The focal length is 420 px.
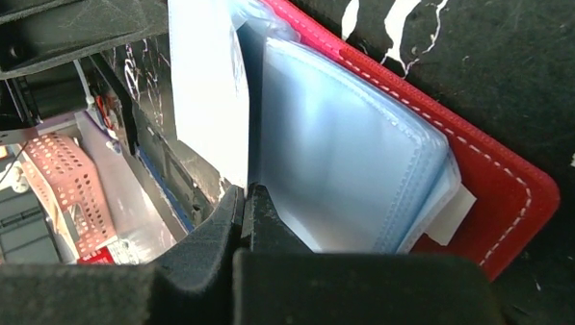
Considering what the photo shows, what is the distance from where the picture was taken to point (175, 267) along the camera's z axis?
2.96 inches

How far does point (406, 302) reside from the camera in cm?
3.2

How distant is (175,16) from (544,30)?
0.441 ft

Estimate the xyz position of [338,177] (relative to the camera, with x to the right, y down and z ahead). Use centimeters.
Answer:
(1.4, 0.4, 12.0)

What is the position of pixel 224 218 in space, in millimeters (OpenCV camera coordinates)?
(-16, 14, 105)

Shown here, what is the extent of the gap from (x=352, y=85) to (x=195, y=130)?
10.0cm

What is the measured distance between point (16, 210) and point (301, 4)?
2840mm

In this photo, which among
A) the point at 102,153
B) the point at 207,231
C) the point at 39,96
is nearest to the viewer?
the point at 207,231

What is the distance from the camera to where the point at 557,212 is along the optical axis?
8.2 cm

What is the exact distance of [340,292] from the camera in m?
0.032

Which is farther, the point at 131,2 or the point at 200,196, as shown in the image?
the point at 200,196

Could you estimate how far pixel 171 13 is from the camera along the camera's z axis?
0.166m

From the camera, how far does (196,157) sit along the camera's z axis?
0.246m

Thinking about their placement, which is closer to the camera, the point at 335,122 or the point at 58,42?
the point at 335,122

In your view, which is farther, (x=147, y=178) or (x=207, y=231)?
(x=147, y=178)

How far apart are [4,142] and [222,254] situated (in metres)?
0.374

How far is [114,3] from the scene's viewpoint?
169 millimetres

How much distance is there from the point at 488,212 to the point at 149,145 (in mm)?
297

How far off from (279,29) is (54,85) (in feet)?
1.079

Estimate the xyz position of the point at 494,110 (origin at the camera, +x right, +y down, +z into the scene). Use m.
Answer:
(0.041, -0.010, 0.084)

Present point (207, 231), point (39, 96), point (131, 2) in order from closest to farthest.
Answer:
1. point (207, 231)
2. point (131, 2)
3. point (39, 96)

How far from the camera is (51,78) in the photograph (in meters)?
0.368

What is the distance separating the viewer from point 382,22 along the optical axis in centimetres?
9.8
